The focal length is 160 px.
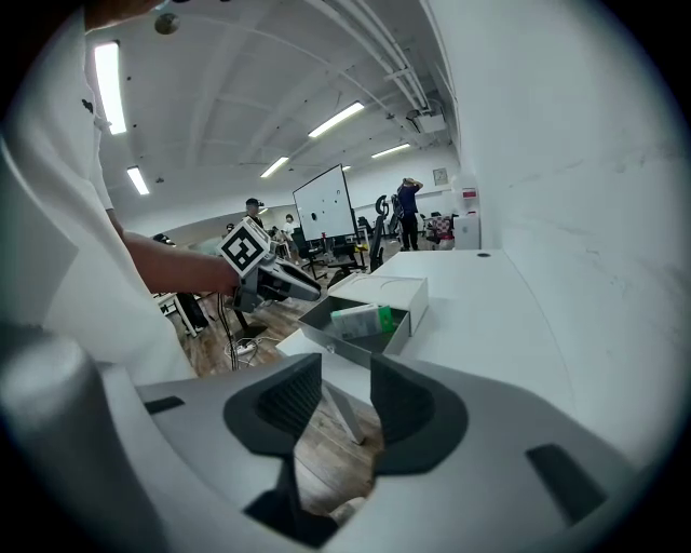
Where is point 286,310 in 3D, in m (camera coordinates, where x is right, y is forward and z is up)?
(-0.864, 2.222, -0.503)

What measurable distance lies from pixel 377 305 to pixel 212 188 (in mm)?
5588

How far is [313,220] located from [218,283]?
2.389 metres

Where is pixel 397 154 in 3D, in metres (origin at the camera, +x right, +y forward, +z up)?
(1.714, 4.674, 4.079)

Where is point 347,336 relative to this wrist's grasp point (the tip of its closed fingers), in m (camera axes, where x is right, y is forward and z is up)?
(0.007, 0.243, -0.083)

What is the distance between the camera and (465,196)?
1.425 m

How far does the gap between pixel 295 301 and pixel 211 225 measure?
4.066 metres

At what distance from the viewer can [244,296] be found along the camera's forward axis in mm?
260

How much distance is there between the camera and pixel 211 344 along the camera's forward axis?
1.690m

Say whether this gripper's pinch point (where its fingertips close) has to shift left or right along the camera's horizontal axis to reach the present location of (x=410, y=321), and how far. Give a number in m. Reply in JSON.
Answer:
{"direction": "right", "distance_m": 0.138}

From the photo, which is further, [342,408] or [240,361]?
[240,361]

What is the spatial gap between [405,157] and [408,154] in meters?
0.130

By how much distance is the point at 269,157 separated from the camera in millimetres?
3768

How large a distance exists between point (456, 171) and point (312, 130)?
14.321 feet

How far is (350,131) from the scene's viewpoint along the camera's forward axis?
3.454 m

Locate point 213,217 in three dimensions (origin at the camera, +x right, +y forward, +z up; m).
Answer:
(-3.800, 3.729, 1.637)

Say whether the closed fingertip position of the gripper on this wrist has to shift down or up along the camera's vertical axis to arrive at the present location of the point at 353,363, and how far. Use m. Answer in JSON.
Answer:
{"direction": "down", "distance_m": 0.118}

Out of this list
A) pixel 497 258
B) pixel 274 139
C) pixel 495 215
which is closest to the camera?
pixel 497 258

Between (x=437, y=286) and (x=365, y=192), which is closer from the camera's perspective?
(x=437, y=286)

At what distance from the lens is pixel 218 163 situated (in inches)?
123.17

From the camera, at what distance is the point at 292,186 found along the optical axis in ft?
16.979

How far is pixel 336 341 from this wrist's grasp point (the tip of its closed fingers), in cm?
20.8

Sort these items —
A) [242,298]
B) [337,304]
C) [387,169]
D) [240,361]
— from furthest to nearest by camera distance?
[387,169]
[240,361]
[337,304]
[242,298]

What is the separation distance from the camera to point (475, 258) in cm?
63.7

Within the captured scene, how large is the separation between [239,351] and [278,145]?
4649mm

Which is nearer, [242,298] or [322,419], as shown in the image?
[242,298]

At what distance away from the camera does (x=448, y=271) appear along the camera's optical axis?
1.916ft
